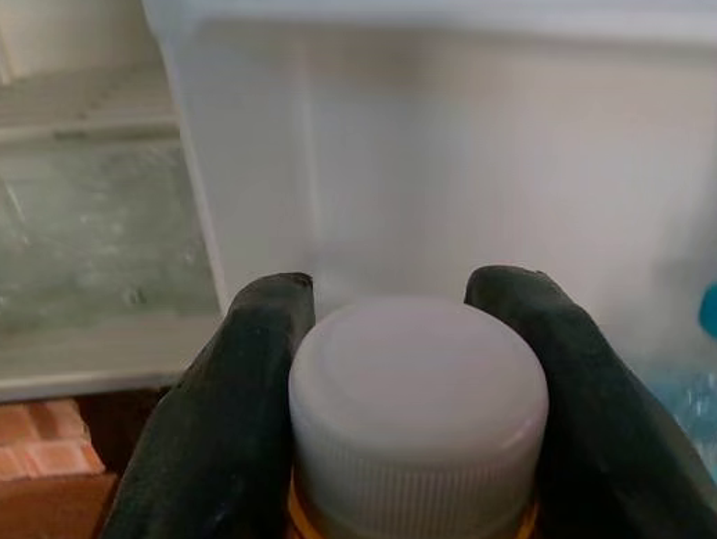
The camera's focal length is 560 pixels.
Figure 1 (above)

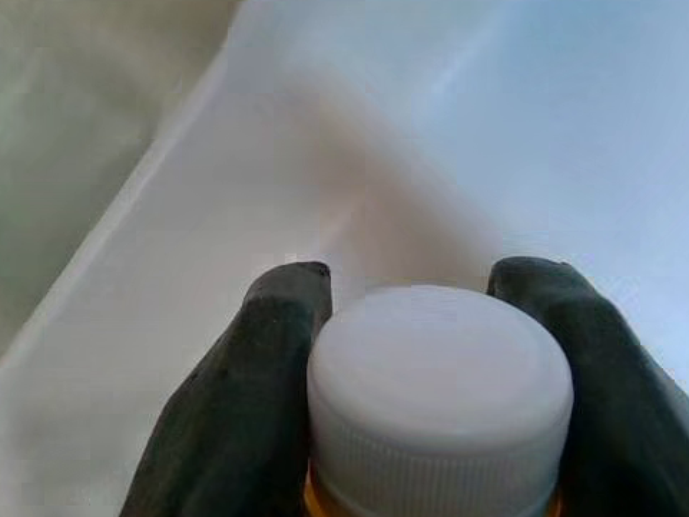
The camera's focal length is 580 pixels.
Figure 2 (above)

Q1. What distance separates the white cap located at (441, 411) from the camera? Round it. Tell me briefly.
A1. 0.06 m, roughly.

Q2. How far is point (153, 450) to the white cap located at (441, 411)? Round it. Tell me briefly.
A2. Straight line: 0.03 m.

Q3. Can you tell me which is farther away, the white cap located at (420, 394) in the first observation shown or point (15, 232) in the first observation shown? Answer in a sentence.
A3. I'd go with point (15, 232) in the first observation shown.

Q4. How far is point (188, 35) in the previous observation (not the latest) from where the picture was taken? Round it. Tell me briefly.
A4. 0.29 m or so.

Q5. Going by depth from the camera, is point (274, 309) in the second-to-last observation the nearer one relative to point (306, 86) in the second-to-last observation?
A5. Yes.

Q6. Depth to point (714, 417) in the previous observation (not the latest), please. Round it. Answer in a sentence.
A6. Point (714, 417) in the previous observation (not the latest) sits about 0.22 m away.

